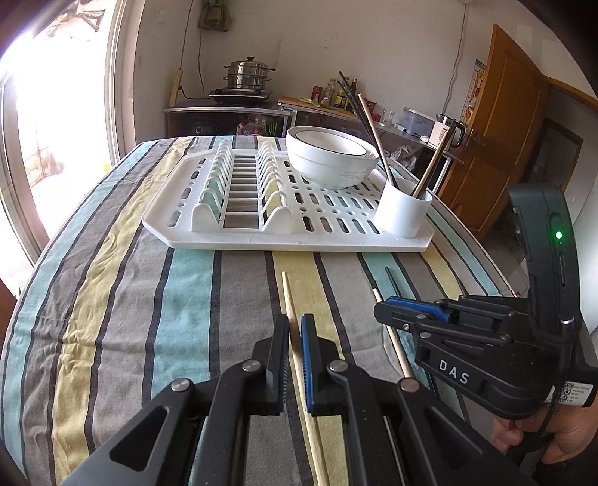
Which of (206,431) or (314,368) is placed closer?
(206,431)

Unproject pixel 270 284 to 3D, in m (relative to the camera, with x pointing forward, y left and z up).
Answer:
(0.208, 0.024, -0.021)

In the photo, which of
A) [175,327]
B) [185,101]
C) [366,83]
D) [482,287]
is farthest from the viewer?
[366,83]

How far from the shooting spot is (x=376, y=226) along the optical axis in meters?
0.299

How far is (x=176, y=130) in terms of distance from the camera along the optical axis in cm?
110.8

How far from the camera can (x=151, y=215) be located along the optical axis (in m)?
0.222

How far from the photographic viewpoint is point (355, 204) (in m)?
0.335

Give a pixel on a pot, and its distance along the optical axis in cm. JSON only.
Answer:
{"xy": [249, 73], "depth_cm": 95.8}

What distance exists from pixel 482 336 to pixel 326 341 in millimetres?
91

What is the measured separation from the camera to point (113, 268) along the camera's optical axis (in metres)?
0.181

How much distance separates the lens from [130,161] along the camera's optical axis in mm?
363

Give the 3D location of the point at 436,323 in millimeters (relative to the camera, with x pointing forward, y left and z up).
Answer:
(127, -92, -40)

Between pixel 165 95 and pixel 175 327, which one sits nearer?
pixel 175 327

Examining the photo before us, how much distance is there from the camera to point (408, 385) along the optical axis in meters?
0.064

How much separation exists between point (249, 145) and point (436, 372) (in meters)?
0.525

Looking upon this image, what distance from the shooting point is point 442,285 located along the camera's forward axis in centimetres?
25.2

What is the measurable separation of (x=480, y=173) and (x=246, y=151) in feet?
5.696

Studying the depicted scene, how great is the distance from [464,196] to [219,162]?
5.934ft
